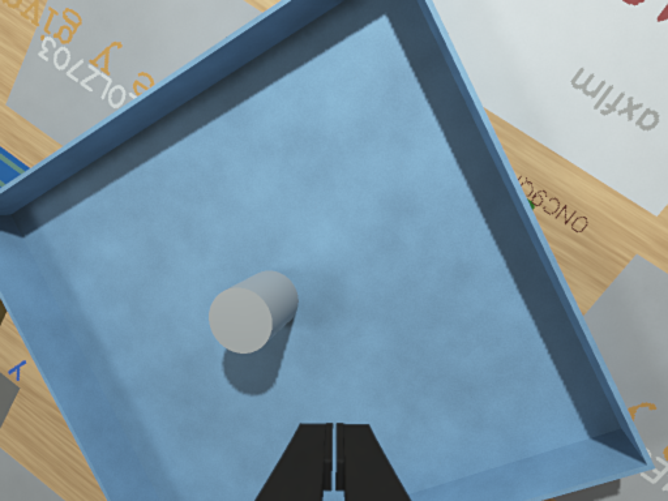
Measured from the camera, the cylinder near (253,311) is 23.9 centimeters away.
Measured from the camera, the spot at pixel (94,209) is 30.3 centimeters away.
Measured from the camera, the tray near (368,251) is 26.7 centimeters away.
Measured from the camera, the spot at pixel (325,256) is 27.3 centimeters away.
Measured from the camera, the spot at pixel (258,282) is 25.4 centimeters away.
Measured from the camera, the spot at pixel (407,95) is 25.0 centimeters away.
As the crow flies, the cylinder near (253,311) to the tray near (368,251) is 7.3 centimeters.
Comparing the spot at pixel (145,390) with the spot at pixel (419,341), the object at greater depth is the spot at pixel (145,390).
